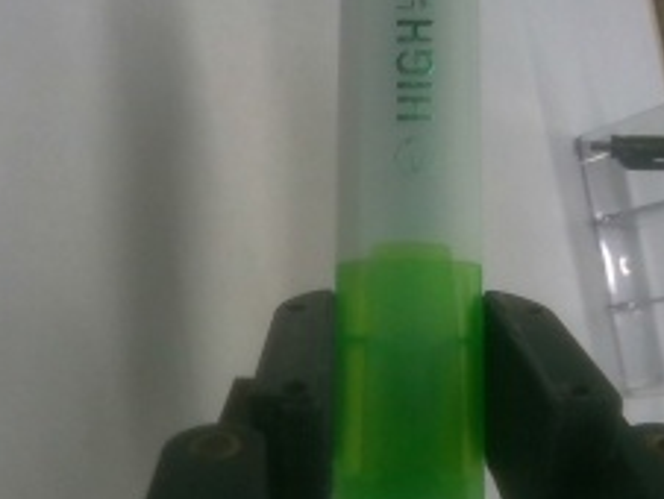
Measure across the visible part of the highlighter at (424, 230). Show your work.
Physical size ≈ 2.0 cm
Edge pixels: (339, 230), (480, 230)
Size in pixels = 480 − 339 = 141 px
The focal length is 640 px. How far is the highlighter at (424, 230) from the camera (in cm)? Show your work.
Distance = focal length × physical size / size in pixels = 640 × 2.0 / 141 = 9.1 cm
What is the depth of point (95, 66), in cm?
13.0
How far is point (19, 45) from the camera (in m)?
0.119
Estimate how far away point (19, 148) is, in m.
0.117
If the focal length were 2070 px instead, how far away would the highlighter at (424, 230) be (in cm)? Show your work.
Distance = focal length × physical size / size in pixels = 2070 × 2.0 / 141 = 29.4 cm
